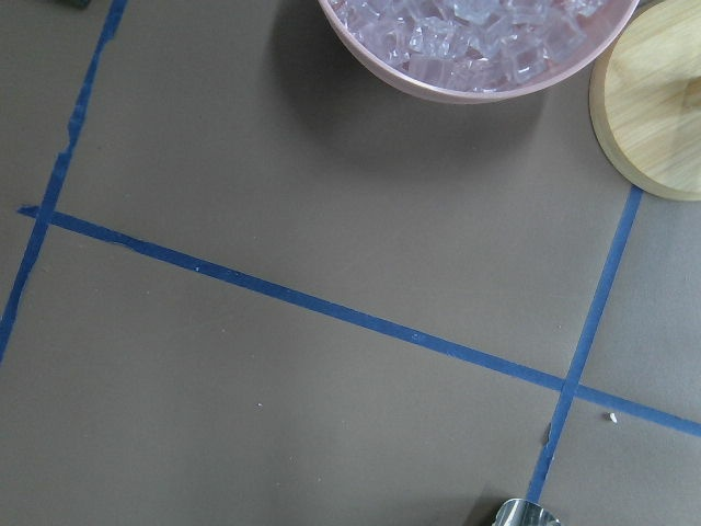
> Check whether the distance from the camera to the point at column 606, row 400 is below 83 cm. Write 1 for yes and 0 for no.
1
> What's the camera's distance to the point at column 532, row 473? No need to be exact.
about 38 cm
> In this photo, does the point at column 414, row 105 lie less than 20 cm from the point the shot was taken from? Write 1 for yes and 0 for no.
0
